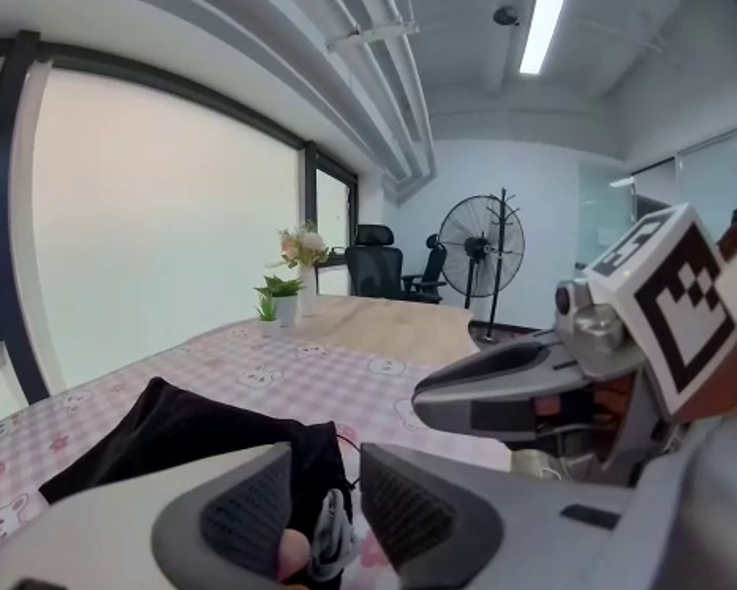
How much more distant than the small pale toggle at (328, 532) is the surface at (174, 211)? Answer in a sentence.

The depth of the surface at (174, 211) exceeds that of the small pale toggle at (328, 532) by 0.67 m.

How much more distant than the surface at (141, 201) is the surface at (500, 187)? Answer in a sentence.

The depth of the surface at (500, 187) exceeds that of the surface at (141, 201) by 2.34 m.

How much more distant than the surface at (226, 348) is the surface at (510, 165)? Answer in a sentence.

The depth of the surface at (510, 165) exceeds that of the surface at (226, 348) by 2.40 m.

